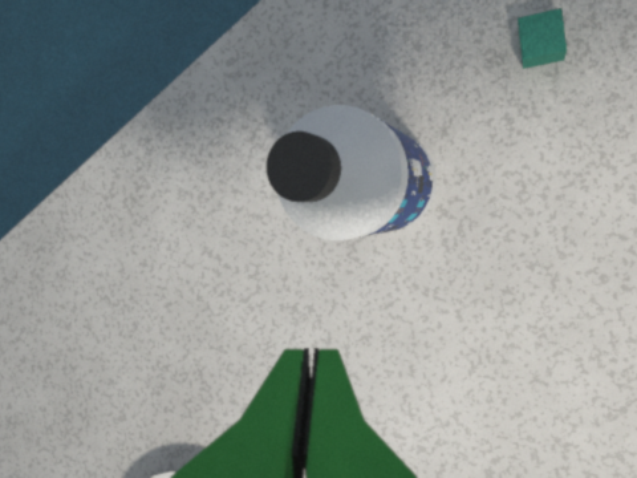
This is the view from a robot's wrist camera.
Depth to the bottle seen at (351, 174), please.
around 24.1 cm
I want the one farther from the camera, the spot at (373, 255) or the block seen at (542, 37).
the spot at (373, 255)
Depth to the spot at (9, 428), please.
around 51.6 cm
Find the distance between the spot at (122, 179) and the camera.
around 45.2 cm
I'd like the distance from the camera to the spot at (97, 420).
around 47.7 cm
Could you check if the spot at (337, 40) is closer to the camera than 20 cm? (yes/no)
no
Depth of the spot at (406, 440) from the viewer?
around 37.5 cm
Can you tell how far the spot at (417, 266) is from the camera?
around 36.5 cm
